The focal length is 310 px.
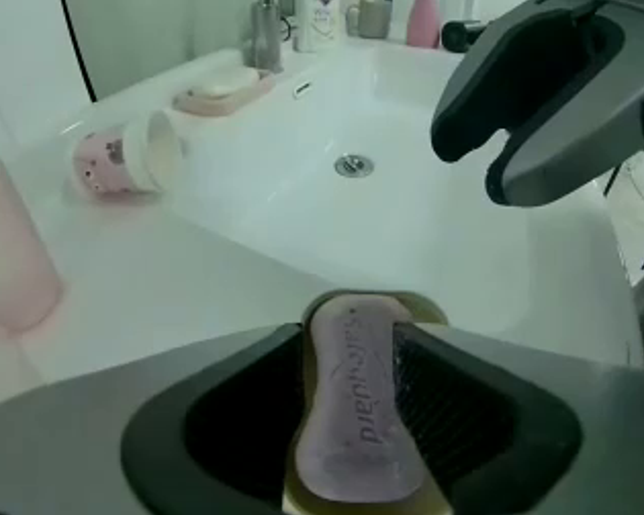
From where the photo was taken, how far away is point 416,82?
581mm

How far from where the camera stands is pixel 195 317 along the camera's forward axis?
190mm

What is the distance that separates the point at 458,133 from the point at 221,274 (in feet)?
0.553

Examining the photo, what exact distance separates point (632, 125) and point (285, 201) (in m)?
0.402

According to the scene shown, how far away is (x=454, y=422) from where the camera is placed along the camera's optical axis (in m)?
0.075

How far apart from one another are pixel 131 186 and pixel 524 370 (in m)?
0.292

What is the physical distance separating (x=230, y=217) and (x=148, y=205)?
121 millimetres

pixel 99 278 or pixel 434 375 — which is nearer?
pixel 434 375

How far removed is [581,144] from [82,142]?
0.341m

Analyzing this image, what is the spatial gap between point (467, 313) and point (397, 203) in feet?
0.630

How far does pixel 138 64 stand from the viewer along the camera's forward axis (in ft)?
1.221

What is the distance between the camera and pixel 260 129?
0.374 m

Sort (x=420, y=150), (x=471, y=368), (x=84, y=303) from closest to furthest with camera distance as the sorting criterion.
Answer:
(x=471, y=368)
(x=84, y=303)
(x=420, y=150)

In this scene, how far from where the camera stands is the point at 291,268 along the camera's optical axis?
21.0cm

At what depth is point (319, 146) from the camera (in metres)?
0.509

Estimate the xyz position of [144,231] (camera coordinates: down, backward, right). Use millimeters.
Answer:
(-15, -235, -142)

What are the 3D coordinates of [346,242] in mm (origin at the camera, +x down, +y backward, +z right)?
(-19, -394, 31)

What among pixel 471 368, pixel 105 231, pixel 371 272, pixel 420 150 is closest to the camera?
pixel 471 368

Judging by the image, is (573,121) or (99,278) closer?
(573,121)

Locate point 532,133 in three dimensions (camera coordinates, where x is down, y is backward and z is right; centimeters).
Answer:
(-3.8, -8.4, 7.1)

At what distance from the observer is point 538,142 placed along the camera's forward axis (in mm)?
82

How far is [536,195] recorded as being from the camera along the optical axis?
0.297 ft
